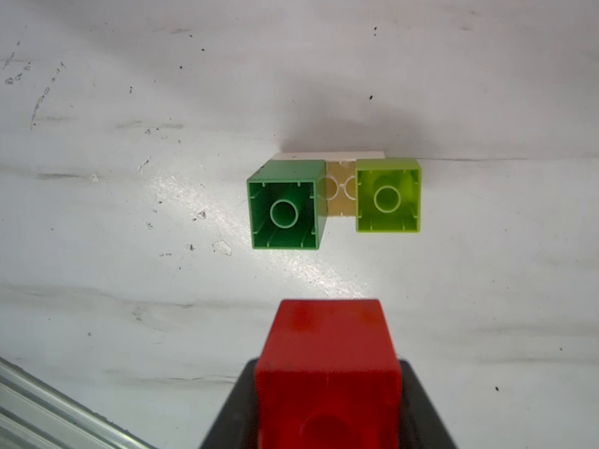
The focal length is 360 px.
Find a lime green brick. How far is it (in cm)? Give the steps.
Position in the image: (385, 178)
Edges: (355, 195), (420, 195)
Apparent size = 420 − 355 = 65 px
Actual size ≈ 3.2 cm
Depth = focal length × actual size / apparent size = 360 × 3.2 / 65 = 17.7 cm
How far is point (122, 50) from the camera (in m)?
0.21
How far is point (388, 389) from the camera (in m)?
0.08
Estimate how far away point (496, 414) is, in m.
0.25
